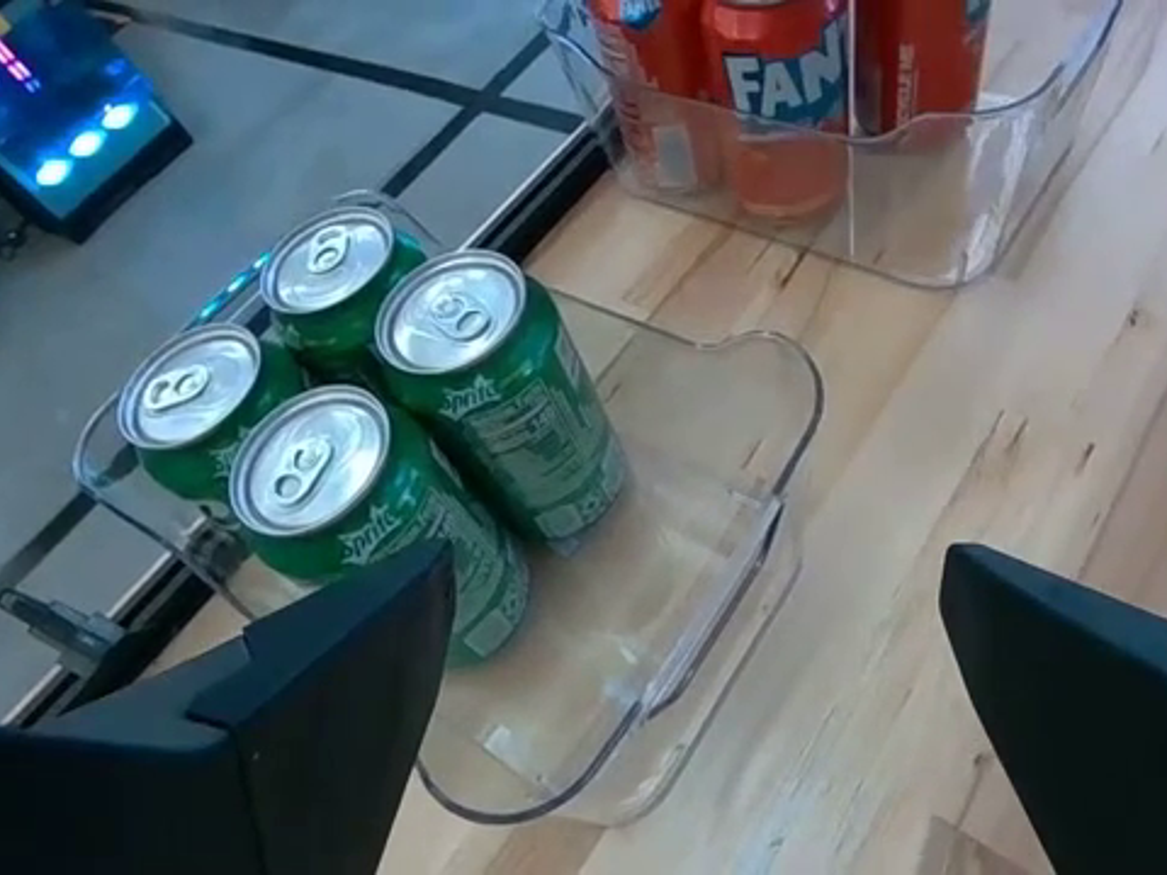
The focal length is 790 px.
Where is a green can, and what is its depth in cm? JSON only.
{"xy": [346, 489], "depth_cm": 23.9}
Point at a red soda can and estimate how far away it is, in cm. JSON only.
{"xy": [672, 161], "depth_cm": 41.6}
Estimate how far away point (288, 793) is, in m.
0.065
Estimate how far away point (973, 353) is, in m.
0.359
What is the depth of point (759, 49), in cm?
33.5
